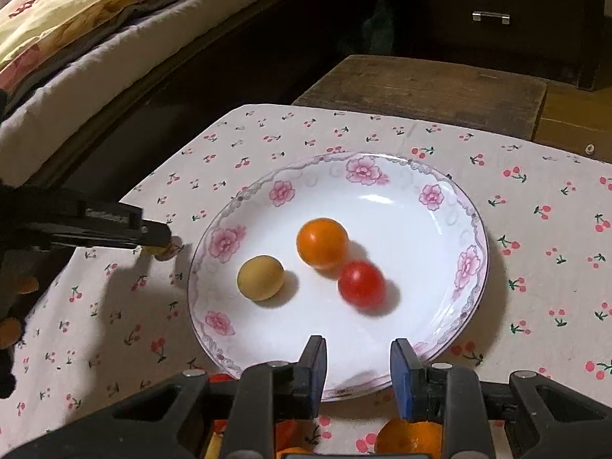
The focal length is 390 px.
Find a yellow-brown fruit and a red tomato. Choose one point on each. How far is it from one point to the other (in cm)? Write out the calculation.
Yellow-brown fruit: pixel (260, 278), depth ≈ 23.1 cm
Red tomato: pixel (361, 287), depth ≈ 21.3 cm
Offset across the image ≈ 6.1 cm
Depth offset = 23.1 - 21.3 = 1.8 cm
Distance = √(offset across the image² + depth offset²) = √(6.1² + 1.8²) = 6.4 cm
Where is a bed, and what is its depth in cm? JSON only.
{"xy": [98, 31], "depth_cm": 31.2}
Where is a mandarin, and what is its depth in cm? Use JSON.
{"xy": [410, 436], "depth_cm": 15.9}
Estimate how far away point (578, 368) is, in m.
0.18
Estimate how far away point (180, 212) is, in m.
0.33
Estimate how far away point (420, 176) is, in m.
0.26
